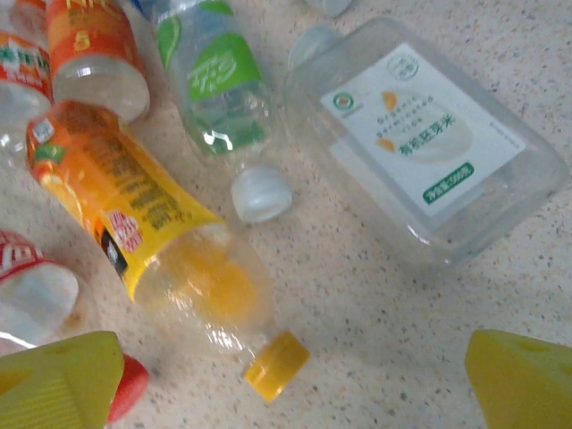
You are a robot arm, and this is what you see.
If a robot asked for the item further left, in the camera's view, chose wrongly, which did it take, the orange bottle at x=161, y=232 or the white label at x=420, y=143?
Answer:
The white label
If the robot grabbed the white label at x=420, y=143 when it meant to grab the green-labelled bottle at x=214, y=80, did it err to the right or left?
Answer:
Right
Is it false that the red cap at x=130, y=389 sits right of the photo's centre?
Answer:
Yes
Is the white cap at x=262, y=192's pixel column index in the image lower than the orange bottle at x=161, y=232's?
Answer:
No
